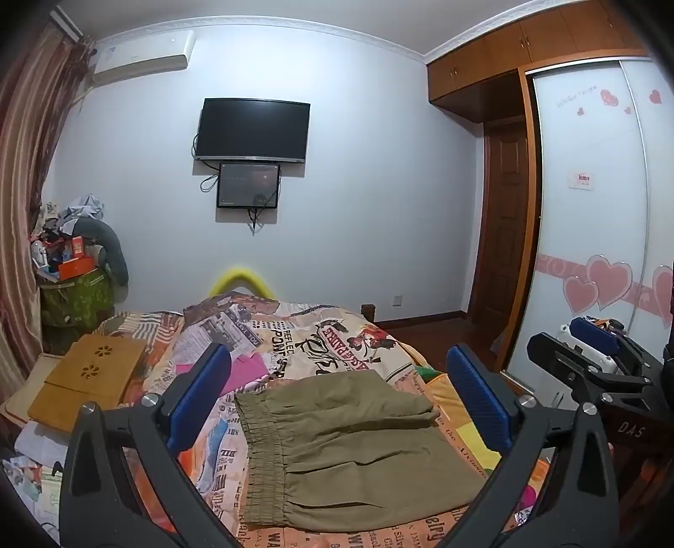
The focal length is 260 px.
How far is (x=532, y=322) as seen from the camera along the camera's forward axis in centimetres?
115.6

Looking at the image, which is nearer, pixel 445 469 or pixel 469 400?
pixel 469 400

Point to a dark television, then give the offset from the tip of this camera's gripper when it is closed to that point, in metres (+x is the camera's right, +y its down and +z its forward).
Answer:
(253,129), offset (-0.545, -0.941, 1.280)

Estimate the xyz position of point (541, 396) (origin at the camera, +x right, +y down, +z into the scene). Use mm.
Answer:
(917, 565, 801)

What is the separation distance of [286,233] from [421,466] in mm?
1591

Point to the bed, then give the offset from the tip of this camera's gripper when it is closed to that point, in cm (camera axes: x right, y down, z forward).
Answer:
(354, 332), offset (5.0, 16.9, 71.9)

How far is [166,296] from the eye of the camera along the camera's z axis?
1506 mm

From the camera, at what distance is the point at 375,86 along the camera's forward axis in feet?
5.448

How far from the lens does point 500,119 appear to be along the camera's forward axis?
1760 mm

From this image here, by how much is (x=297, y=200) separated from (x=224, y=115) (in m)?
0.778

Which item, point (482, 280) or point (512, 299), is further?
point (482, 280)

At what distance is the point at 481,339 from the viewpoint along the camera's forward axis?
6.489 ft

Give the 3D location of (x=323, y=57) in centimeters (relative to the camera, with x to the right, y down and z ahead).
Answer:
(-12.1, -162.3, 146.5)

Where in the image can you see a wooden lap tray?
(90, 374)

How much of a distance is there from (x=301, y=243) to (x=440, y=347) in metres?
1.324

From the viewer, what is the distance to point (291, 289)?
1823 millimetres

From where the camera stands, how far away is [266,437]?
368 millimetres

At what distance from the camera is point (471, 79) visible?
4.317 ft

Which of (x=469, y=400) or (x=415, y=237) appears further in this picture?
(x=415, y=237)

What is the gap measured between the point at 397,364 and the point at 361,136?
5.347ft
